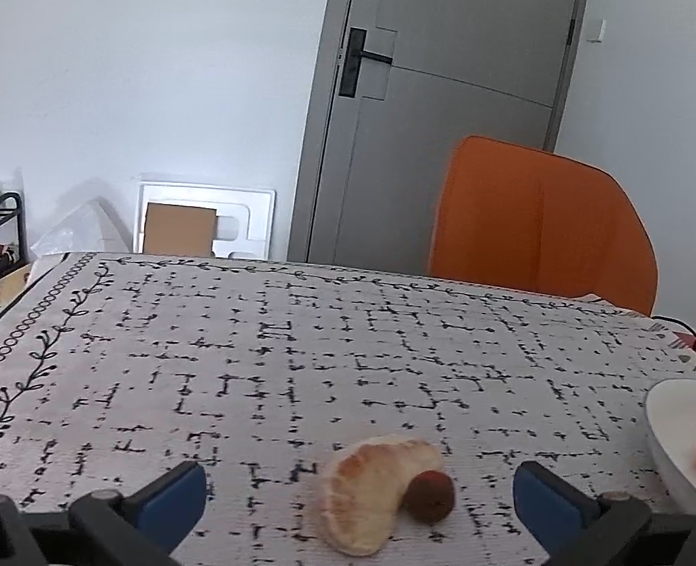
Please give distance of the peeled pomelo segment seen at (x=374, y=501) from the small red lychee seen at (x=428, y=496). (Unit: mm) About 27 millimetres.
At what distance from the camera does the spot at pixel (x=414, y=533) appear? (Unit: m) I'd say 0.218 metres.
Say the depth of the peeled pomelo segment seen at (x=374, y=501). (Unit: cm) Roughly 21.8 centimetres.
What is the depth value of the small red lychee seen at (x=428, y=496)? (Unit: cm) 22.2 centimetres from the camera.
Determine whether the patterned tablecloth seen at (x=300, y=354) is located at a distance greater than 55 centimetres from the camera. No
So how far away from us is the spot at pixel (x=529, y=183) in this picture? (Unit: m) 0.820 metres, roughly.
